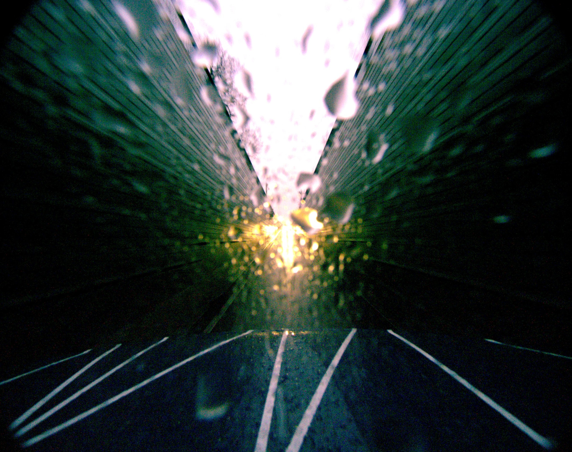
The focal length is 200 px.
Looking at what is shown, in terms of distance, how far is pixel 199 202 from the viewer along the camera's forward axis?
5815mm

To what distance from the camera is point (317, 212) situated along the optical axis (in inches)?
598

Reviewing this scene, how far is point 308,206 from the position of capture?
21543 mm

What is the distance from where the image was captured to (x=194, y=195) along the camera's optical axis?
18.1ft

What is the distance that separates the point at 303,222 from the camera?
28.7m

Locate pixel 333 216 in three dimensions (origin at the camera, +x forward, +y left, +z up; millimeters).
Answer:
(9897, -2304, 571)

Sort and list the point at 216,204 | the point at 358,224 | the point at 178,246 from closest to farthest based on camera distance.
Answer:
the point at 178,246
the point at 358,224
the point at 216,204

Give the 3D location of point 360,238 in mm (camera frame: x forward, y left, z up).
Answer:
(6361, -2322, -321)

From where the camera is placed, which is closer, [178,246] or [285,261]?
[178,246]

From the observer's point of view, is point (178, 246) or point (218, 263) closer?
point (178, 246)

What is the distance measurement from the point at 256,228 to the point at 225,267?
876 centimetres

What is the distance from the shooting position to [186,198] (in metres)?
5.08

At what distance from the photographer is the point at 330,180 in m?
10.5

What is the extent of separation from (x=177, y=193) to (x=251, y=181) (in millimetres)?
9993

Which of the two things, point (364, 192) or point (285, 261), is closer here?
point (364, 192)

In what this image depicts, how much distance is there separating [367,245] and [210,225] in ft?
16.3

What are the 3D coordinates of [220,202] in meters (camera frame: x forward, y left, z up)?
(7.67, 2.56, 0.98)

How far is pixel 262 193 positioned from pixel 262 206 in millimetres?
3265

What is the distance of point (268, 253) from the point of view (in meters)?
12.3

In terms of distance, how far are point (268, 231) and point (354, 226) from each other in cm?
1984

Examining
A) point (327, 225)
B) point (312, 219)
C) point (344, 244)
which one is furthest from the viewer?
point (312, 219)

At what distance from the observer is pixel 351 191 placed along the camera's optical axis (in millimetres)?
7174

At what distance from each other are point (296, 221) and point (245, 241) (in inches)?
1459
